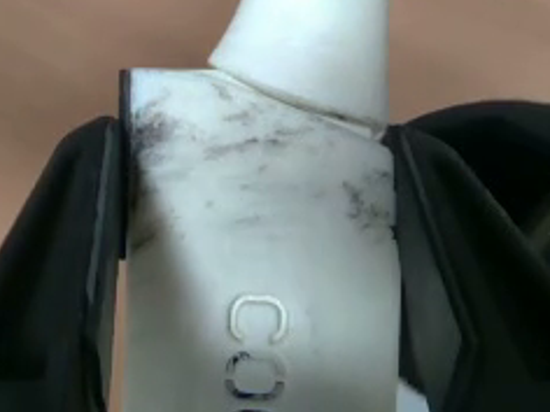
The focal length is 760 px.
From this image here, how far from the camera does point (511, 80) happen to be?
61.8 centimetres

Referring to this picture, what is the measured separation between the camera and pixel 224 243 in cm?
12.7

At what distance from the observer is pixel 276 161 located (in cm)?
13.4

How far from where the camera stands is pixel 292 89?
136 mm

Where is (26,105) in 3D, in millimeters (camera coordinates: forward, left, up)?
(644, 218, 88)

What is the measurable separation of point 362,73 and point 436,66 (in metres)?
0.520

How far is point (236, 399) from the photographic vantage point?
0.396 ft

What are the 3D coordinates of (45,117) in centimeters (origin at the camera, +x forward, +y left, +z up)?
(63.0, 19.7, 7.5)

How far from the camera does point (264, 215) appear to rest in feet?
0.426

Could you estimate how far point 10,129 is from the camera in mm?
625

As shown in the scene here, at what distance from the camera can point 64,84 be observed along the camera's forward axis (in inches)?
25.89

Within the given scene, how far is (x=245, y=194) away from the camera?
0.132 m

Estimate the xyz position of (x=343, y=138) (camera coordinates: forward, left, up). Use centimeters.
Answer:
(13.6, -1.2, 1.2)
